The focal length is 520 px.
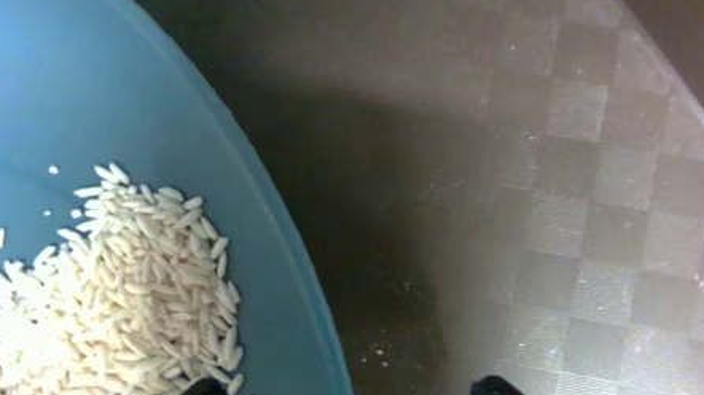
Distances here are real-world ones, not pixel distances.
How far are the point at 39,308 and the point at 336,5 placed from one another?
9.8 centimetres

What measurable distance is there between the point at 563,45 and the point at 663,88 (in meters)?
0.023

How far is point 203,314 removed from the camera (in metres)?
0.115

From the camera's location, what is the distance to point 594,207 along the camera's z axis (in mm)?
112

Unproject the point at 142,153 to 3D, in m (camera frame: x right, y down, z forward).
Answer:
(-0.046, -0.010, 0.113)

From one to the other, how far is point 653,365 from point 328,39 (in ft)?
0.331

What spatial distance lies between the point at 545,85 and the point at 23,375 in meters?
0.135

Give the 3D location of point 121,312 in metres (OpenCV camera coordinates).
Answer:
(-0.051, 0.026, 0.113)

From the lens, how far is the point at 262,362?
111 millimetres

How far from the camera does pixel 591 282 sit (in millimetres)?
111

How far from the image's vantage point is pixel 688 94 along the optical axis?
4.42 inches

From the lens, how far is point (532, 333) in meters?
0.112

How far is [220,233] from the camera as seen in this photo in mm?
114

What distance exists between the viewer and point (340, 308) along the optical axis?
0.379 ft

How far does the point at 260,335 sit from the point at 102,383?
1.47 inches

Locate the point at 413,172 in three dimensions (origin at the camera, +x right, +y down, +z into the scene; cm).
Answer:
(1.4, -0.5, 11.6)

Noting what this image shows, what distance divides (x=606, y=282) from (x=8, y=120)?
0.137 metres

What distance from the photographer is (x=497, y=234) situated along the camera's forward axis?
0.372ft
